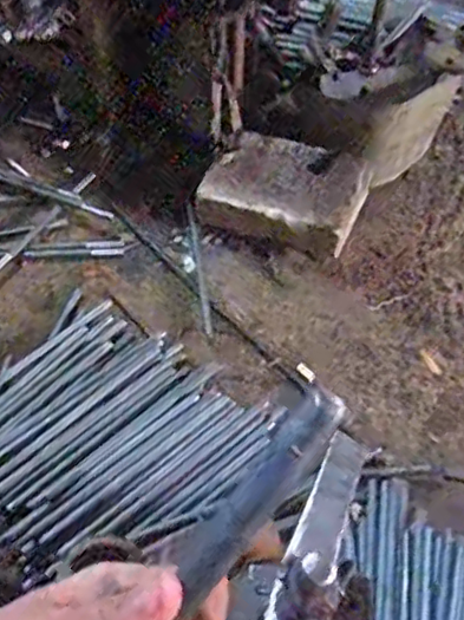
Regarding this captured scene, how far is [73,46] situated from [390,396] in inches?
36.40

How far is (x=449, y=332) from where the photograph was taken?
4.048 ft

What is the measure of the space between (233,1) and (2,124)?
54.7 cm

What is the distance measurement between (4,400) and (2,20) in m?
0.749

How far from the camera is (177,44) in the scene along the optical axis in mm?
1362

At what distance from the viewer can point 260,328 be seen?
3.962 ft

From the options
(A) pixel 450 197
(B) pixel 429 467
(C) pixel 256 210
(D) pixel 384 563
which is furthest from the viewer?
(A) pixel 450 197

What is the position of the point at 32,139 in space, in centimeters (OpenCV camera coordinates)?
(-42.6, -36.1, 146.7)

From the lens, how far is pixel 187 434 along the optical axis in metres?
1.038

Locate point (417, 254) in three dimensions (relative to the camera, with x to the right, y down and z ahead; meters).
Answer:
(0.354, -0.105, 1.347)

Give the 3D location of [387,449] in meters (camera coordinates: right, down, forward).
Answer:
(0.243, 0.219, 1.080)

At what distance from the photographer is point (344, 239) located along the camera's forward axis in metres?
1.282

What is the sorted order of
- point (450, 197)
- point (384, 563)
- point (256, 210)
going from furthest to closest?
point (450, 197) → point (256, 210) → point (384, 563)

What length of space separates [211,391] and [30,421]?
28.8 centimetres

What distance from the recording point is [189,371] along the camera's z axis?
1.107 meters

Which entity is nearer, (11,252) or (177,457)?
(177,457)

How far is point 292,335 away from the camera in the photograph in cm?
121.3

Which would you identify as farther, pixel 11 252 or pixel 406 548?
pixel 11 252

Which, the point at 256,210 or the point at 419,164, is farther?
the point at 419,164

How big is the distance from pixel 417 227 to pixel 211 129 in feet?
1.465

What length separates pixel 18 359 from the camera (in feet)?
3.750

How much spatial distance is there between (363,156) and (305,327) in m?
0.349

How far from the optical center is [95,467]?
0.990m
